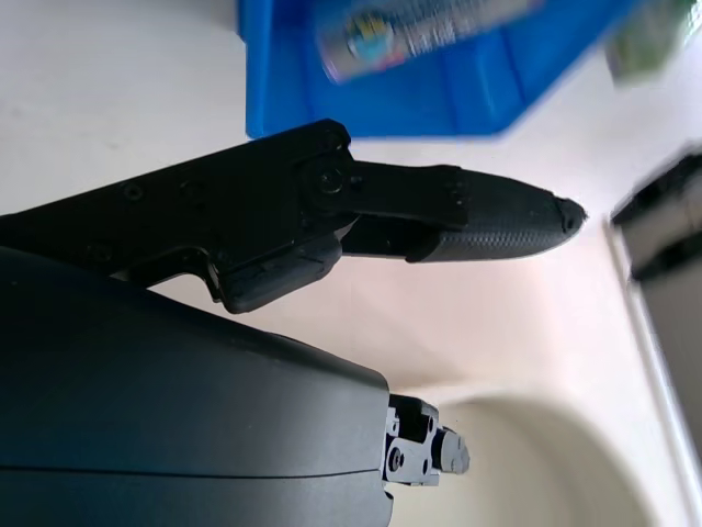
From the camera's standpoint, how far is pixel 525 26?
0.737 feet

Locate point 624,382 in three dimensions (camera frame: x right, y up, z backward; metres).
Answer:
(0.512, -0.228, -0.827)

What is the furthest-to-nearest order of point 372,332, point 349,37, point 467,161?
point 372,332
point 467,161
point 349,37

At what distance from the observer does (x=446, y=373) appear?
0.765 meters

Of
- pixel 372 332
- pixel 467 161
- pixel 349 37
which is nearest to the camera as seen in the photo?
pixel 349 37

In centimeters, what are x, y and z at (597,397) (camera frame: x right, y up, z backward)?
(44.8, -25.2, -80.8)

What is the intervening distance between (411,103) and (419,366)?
0.584 metres

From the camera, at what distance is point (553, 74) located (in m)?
0.215

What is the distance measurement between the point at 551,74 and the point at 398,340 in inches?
23.50

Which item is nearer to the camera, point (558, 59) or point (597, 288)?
point (558, 59)

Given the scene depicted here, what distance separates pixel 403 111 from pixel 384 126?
1.5 centimetres

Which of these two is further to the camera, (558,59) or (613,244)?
(613,244)

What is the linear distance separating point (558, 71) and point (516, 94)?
27mm

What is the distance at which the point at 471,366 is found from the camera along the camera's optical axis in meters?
0.777

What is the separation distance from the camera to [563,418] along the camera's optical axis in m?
0.730

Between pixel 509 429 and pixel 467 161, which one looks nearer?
pixel 467 161

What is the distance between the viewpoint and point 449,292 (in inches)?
31.76

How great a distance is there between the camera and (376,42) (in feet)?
0.638

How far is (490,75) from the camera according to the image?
0.806 ft

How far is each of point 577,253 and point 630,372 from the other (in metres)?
0.253

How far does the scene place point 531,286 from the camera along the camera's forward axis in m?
0.844

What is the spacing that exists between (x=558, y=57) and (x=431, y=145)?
18.7 cm

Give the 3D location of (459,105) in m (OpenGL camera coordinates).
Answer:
(0.058, 0.093, -0.252)
